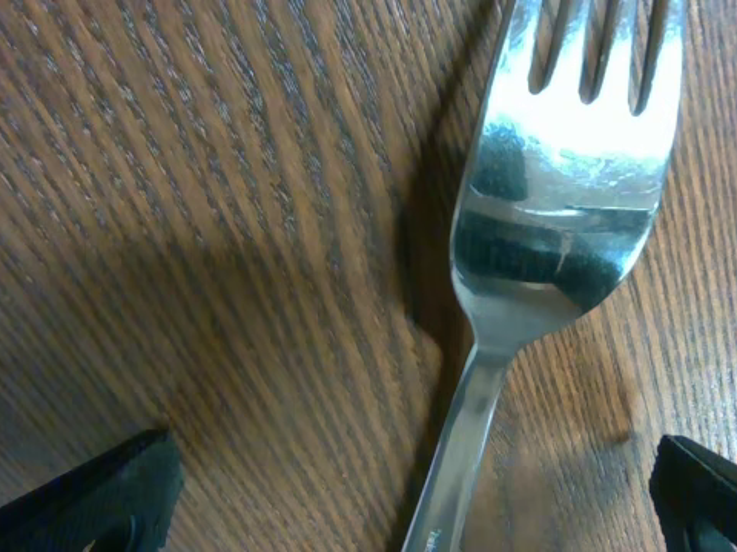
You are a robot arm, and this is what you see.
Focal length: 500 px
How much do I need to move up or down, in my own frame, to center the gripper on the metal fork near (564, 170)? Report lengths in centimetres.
Moving 5.7 cm up aligns it.
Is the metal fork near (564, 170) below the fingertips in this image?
No.
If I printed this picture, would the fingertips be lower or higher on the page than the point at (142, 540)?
In the picture, the fingertips appear higher than the point at (142, 540).
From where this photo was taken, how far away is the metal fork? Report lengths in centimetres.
About 6.4 cm from the camera.
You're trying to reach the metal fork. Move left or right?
Right, as far as I can tell.
